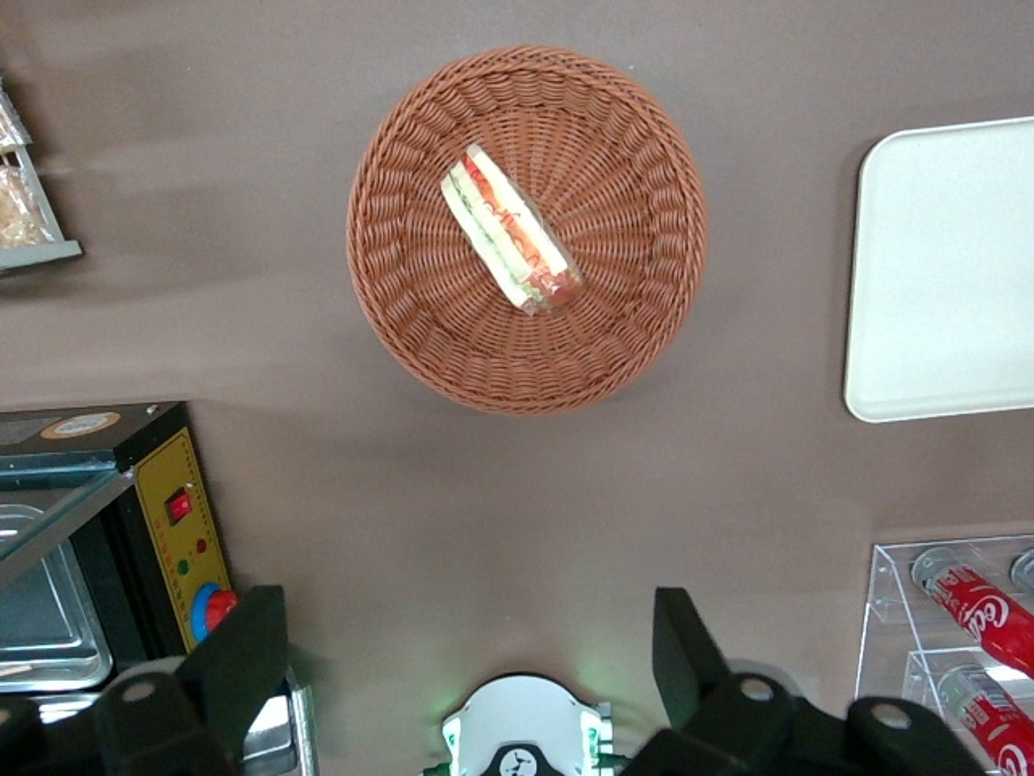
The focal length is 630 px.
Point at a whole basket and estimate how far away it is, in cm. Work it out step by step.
Pixel: (569, 128)
Edges: (526, 47), (526, 413)
Size in the image = 413 - 47 = 366 px
Actual size ≈ 29.0 cm
Distance = focal length * actual size / size in the image = 630 * 29.0 / 366 = 49.9 cm
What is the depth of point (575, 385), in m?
0.563
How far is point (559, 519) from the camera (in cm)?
65.8
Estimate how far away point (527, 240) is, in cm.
45.5
